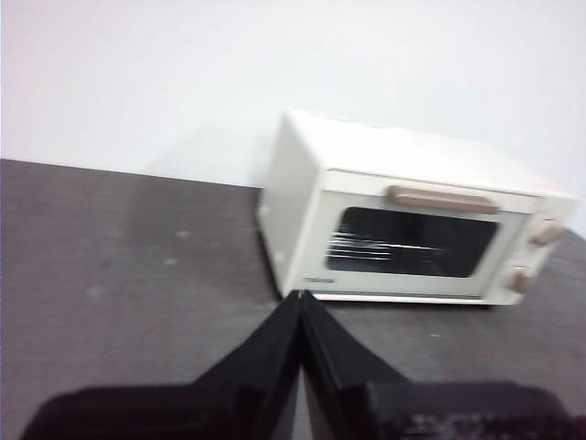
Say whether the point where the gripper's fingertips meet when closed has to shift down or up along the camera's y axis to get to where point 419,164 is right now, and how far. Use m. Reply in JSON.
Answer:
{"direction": "up", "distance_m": 0.096}

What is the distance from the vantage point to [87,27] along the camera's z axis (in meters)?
0.630

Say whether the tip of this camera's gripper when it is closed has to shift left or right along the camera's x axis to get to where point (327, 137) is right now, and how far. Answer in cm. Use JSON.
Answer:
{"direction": "right", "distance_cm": 3.2}

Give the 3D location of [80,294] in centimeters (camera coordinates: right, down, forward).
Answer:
(-24.4, 8.2, 46.5)

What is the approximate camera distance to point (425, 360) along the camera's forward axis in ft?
1.665

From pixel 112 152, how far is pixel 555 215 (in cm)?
69.5

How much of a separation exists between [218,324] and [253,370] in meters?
0.412

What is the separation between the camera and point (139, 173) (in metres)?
0.760

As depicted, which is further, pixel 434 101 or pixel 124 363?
pixel 434 101

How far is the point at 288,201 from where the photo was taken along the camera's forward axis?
0.514 m

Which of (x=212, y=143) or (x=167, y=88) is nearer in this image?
(x=167, y=88)

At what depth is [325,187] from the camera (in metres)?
0.433

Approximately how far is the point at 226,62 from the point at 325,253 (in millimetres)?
411

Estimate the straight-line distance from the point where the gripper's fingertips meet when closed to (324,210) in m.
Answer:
0.330

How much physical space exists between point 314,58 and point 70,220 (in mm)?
479

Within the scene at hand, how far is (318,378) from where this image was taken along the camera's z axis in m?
0.092

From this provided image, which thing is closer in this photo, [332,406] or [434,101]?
[332,406]

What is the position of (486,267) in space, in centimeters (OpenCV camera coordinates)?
(25.2, 6.3, 56.4)

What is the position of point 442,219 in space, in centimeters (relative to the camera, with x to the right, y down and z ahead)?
(17.2, -0.1, 50.4)

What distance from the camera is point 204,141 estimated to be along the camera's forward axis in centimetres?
76.8

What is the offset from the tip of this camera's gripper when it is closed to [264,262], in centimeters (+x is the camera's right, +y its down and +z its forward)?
(-5.4, 3.2, 48.6)

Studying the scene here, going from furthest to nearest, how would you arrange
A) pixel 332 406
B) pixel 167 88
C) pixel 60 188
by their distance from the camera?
pixel 167 88
pixel 60 188
pixel 332 406

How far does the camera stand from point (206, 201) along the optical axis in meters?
0.732

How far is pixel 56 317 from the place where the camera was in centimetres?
42.9

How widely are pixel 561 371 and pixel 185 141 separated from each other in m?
0.684

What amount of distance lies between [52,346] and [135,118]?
43.4 centimetres

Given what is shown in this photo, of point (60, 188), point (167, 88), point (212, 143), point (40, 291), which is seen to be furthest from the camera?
point (212, 143)
